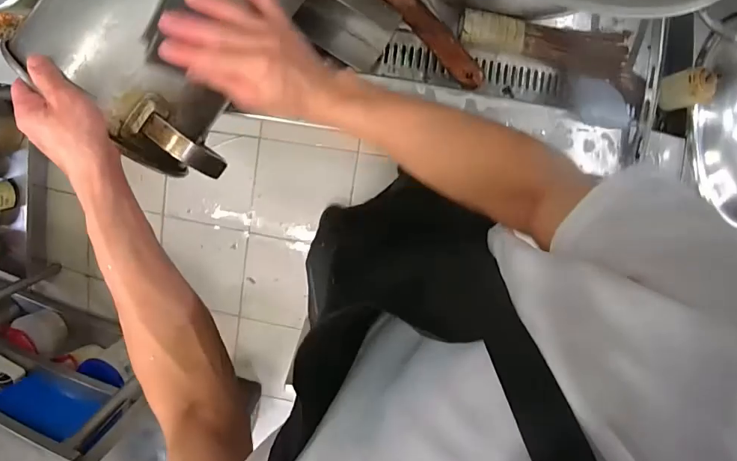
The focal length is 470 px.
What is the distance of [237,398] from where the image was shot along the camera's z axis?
38.9 cm

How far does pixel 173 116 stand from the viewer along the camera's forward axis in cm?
38.3

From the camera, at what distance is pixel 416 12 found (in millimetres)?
532

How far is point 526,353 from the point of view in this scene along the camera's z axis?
212mm

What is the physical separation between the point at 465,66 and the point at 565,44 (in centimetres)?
15.8

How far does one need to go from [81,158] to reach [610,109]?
620mm

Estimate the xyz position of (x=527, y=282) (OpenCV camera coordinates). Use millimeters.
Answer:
(91, 32, 254)

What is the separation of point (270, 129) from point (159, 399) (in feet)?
3.651

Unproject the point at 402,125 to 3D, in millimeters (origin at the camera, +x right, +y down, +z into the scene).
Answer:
(30, -91, 399)

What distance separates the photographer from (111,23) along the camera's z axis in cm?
32.2

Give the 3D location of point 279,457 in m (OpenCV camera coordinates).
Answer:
(-0.054, 0.161, 0.293)

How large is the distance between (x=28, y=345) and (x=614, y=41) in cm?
171.3

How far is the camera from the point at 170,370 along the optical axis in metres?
0.339

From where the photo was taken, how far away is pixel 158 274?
34.2 centimetres

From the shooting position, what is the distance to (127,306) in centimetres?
33.3

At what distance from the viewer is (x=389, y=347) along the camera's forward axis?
333 millimetres
